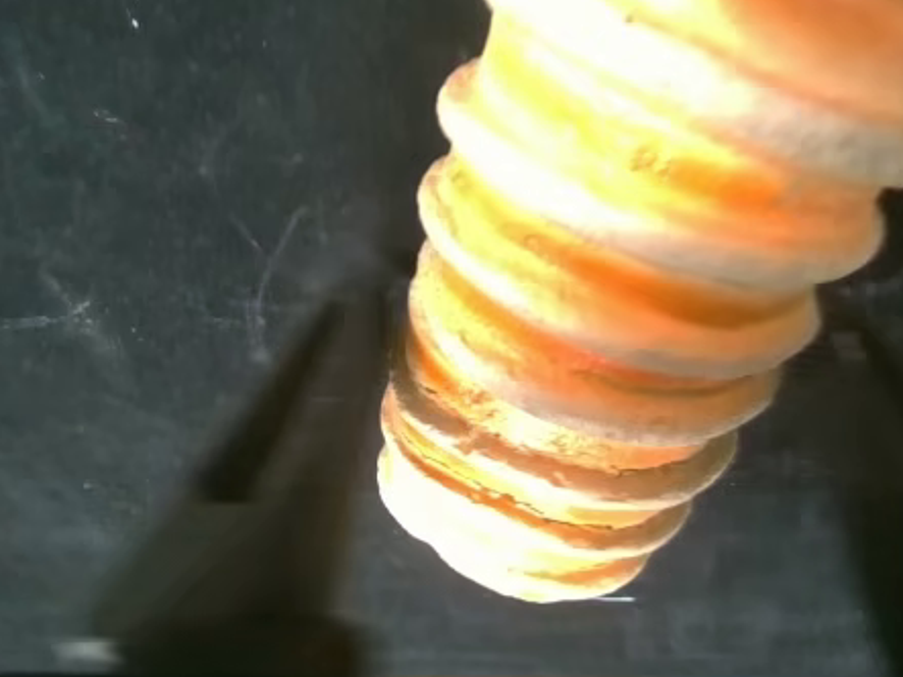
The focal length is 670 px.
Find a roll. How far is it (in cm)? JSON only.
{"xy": [673, 264], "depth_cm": 7.9}
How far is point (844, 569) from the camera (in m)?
0.19
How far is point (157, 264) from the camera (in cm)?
13.1
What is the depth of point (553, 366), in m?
0.09
